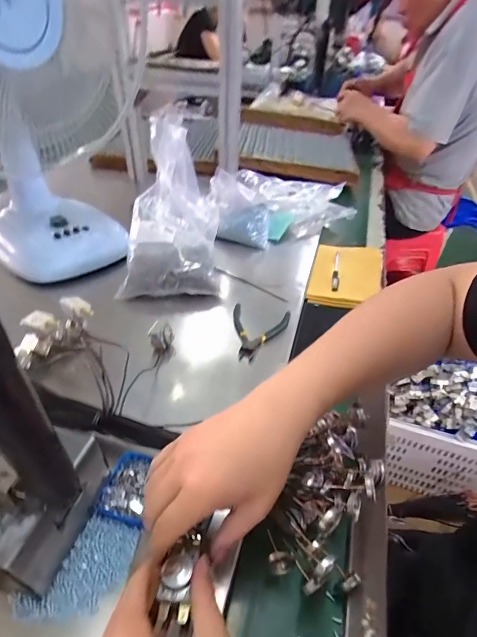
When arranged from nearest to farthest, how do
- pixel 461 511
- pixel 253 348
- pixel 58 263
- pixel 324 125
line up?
1. pixel 253 348
2. pixel 58 263
3. pixel 461 511
4. pixel 324 125

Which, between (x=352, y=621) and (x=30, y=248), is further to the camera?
(x=30, y=248)

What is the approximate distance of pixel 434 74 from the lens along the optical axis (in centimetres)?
127.2

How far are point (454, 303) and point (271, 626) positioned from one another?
34.7cm

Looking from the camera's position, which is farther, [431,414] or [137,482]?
[431,414]

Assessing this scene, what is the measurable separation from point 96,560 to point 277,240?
713 mm

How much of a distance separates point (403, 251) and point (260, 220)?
3.580 ft

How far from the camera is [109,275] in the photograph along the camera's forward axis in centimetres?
77.6

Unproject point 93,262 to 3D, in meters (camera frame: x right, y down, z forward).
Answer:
(-0.281, -0.095, 0.749)

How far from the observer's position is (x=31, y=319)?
509 mm

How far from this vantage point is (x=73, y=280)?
0.745 metres

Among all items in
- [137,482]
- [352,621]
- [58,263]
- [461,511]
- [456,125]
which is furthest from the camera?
[456,125]

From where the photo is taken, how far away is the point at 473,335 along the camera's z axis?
0.350 m

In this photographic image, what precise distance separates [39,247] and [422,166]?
1.337 m

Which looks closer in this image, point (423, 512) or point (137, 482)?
point (137, 482)

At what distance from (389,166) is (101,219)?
1.283m

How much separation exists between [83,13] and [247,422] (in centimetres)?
104.3

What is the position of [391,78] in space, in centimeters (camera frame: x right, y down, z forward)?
(63.6, -95.8, 181.8)

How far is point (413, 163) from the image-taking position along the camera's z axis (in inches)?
59.55

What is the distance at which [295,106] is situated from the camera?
6.942 ft

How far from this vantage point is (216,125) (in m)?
1.135

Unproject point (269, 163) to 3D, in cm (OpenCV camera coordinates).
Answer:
(8.6, -41.6, 118.2)

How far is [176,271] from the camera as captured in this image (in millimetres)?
650
